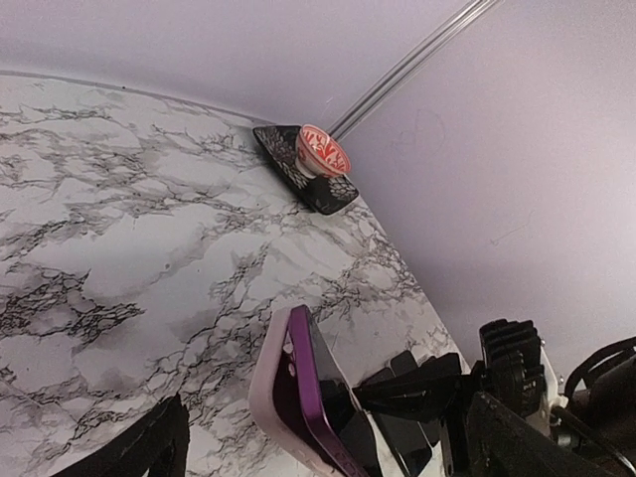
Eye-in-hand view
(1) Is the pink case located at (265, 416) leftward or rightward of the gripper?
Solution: left
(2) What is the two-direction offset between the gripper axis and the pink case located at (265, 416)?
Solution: left by 2.4 centimeters, then down by 2.3 centimeters
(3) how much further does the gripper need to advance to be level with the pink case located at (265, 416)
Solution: ~1.7 centimeters
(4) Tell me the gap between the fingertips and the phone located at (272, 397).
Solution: ~3.4 centimeters
